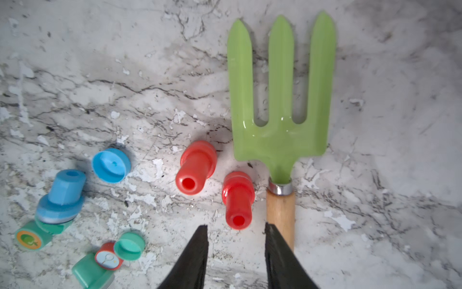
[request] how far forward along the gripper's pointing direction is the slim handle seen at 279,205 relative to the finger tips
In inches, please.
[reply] 1 in.
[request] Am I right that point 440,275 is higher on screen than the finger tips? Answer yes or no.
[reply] No.
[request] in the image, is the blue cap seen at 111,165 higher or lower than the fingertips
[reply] Higher.
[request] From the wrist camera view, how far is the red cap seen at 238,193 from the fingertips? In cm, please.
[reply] 3 cm.
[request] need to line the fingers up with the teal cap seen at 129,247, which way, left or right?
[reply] Left.
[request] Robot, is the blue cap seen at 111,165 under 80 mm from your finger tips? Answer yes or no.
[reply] No.
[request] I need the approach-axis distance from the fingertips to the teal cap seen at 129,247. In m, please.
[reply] 0.04 m.
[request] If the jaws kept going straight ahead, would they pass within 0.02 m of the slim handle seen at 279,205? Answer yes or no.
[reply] No.
